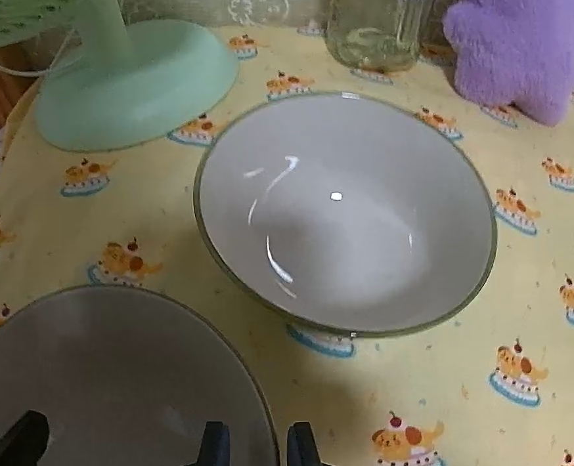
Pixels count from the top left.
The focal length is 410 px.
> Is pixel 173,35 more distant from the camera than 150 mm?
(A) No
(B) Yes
(B) Yes
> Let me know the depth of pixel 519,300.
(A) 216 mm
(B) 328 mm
(A) 216 mm
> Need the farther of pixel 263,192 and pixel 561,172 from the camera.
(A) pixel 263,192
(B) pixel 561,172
(B) pixel 561,172
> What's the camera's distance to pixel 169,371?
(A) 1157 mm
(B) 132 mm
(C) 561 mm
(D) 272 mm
(B) 132 mm
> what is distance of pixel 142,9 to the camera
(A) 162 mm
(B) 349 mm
(B) 349 mm
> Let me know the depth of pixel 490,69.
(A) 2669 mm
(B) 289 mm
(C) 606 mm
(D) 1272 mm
(B) 289 mm
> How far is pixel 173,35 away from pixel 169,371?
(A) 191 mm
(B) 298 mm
(B) 298 mm
